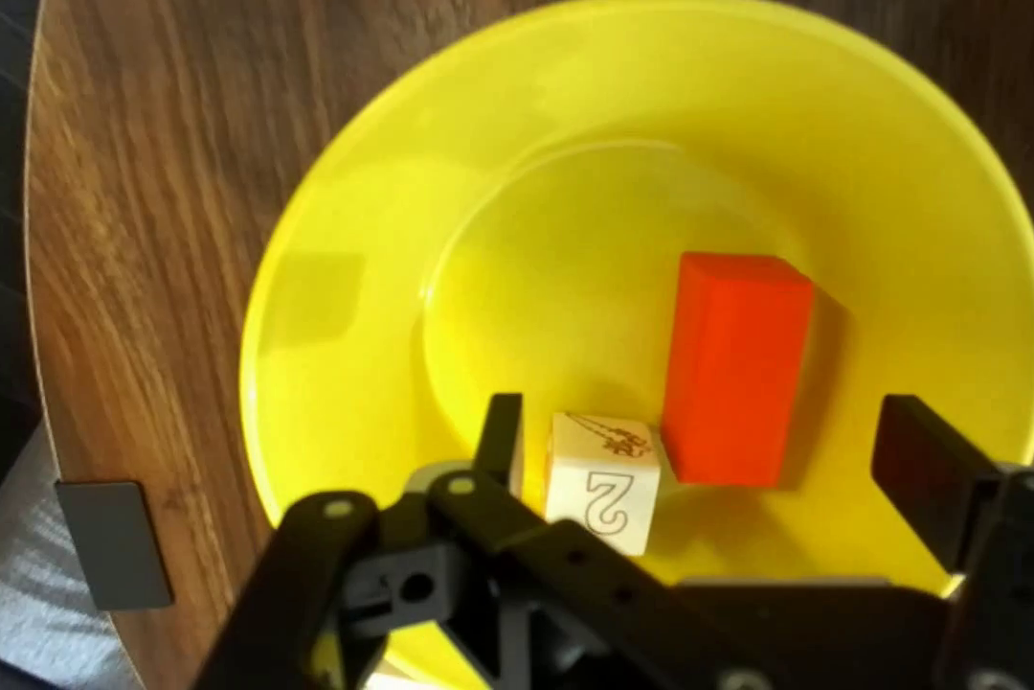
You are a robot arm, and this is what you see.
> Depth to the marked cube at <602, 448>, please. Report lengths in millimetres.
Approx. 200 mm
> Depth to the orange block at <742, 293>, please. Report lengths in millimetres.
Approx. 176 mm
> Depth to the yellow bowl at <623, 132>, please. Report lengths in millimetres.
Approx. 188 mm
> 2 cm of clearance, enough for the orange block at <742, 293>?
No
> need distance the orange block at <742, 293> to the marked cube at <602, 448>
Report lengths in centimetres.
Approx. 5.9 cm
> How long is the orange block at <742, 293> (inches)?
Approx. 2.5 in
